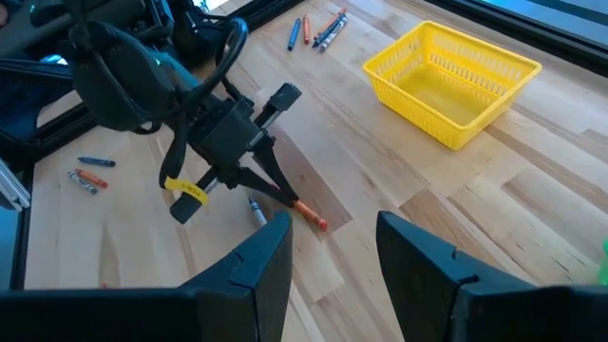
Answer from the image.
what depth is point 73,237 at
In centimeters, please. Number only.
42.9

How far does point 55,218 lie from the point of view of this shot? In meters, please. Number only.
0.464

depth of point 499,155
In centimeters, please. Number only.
32.4

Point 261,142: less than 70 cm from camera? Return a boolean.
True

